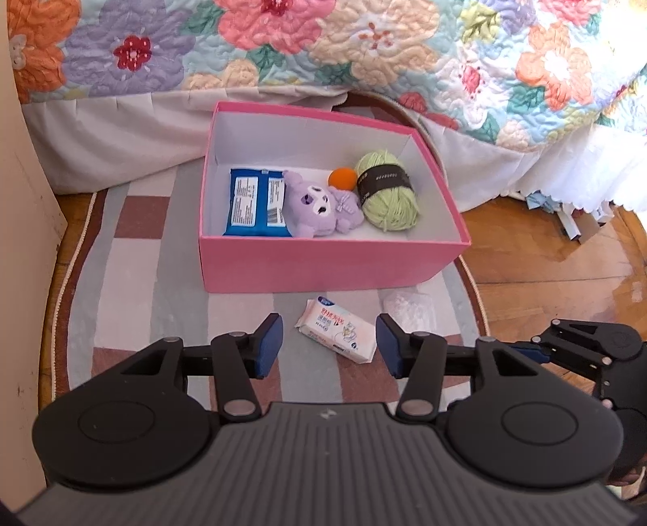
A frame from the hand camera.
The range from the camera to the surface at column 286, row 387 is 278 millimeters.
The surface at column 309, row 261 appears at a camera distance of 278 millimeters.
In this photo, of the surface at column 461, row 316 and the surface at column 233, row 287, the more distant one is the surface at column 461, row 316.
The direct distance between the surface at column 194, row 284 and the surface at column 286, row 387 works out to 148 millimeters.
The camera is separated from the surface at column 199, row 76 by 318 millimeters.
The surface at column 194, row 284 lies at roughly 308 millimeters from the camera.
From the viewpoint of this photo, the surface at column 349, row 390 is 295 millimeters away.
